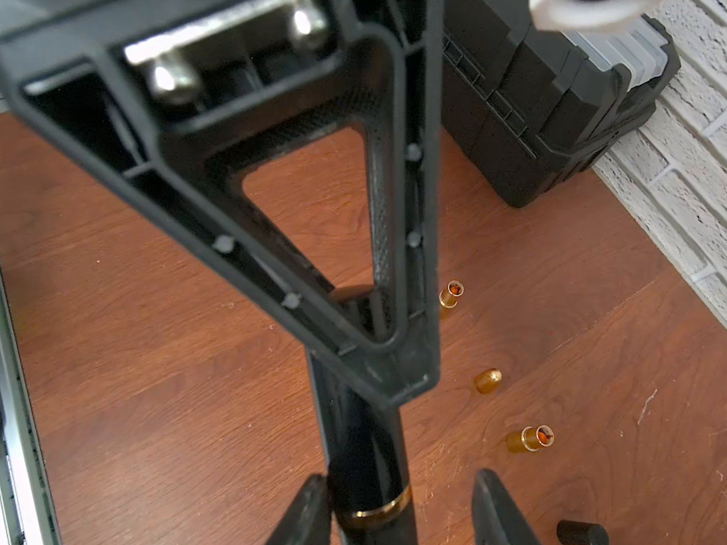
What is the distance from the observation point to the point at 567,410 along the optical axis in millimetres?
386

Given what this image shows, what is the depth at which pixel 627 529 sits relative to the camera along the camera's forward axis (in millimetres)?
342

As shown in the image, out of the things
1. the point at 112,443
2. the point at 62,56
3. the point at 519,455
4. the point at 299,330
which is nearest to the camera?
the point at 62,56

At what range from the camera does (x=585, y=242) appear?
48.6 cm

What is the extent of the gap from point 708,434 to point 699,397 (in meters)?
0.039

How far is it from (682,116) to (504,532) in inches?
23.21

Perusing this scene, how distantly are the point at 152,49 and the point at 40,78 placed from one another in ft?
0.041

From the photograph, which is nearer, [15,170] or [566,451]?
[566,451]

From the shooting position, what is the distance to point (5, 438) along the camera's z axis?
0.334 m

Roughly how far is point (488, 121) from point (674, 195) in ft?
0.956

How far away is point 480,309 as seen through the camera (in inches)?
16.80

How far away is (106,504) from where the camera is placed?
1.056 feet

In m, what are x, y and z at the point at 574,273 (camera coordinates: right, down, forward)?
(0.273, 0.001, 0.464)

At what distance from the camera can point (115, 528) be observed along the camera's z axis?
1.036 feet

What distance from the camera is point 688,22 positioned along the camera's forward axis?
16.32 inches

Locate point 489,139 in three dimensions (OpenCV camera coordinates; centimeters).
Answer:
(16.0, -15.5, 46.8)

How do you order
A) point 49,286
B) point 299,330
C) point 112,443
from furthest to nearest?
point 49,286
point 112,443
point 299,330

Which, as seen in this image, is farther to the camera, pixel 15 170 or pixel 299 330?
pixel 15 170

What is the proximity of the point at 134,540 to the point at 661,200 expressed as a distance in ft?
2.273

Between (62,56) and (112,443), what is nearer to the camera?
(62,56)

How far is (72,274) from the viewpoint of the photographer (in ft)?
1.302

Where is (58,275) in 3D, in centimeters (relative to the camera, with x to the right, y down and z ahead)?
(-28.0, 0.3, 39.5)

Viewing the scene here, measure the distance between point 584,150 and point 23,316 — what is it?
570 mm
